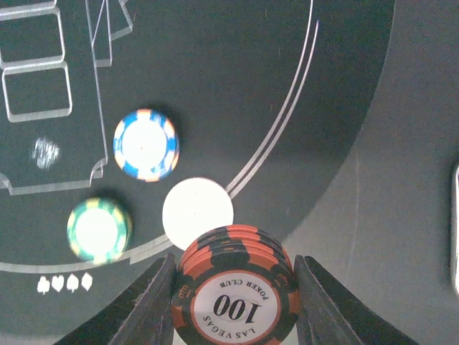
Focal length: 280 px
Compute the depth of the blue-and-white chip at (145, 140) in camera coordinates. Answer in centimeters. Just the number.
17.4
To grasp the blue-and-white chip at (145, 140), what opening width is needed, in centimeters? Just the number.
4.1
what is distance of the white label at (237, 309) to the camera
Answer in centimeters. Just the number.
8.7
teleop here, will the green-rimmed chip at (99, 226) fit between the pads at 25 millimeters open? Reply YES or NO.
NO
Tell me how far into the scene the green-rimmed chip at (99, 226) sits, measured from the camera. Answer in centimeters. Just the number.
17.8
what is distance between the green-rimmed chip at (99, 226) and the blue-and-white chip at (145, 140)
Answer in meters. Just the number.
0.063
